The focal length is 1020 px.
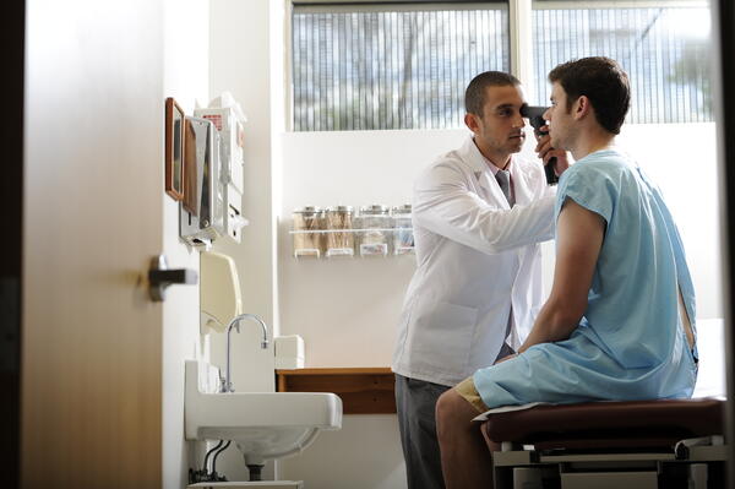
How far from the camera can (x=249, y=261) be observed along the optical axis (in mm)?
4117

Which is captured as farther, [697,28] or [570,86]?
[697,28]

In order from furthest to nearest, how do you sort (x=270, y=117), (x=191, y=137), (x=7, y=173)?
(x=270, y=117)
(x=191, y=137)
(x=7, y=173)

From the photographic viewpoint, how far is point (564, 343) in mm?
2209

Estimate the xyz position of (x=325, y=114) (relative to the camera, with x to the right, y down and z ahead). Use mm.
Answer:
(-191, -588, 4609)

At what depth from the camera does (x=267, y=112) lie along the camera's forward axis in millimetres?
4191

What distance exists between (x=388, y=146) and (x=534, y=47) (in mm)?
843

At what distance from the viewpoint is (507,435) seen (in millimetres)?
2068

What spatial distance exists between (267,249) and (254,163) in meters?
0.36

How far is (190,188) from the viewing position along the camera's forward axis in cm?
319

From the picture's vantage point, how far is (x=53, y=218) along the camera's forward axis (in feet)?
3.88

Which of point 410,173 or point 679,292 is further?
point 410,173

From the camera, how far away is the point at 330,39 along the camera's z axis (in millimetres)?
4660

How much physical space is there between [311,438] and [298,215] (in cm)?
123

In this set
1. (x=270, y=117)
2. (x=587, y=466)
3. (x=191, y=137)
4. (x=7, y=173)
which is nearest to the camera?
(x=7, y=173)

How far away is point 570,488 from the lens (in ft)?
6.63

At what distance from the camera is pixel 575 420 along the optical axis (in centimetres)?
202

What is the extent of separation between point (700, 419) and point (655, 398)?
18 centimetres

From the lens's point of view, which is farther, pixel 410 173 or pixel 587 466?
pixel 410 173

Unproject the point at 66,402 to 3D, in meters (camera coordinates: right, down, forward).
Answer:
(-0.36, 0.19, 1.23)

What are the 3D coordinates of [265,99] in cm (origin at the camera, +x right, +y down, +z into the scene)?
(-42, -60, 419)

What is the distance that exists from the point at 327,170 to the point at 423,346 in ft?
4.88

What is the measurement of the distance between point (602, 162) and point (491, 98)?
1073mm
